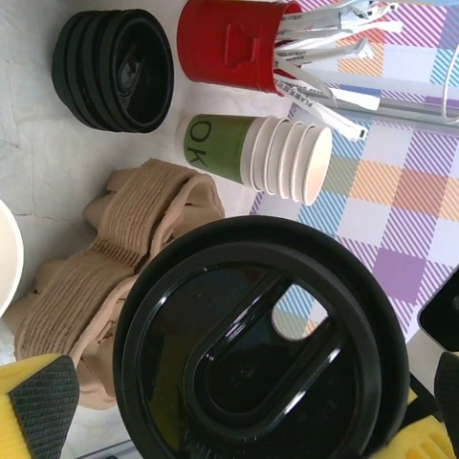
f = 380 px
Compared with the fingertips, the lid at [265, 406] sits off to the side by 4 millimeters right.
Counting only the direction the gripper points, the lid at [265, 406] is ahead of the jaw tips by 23 millimeters.
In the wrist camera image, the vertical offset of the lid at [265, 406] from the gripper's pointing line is 41 millimeters down.
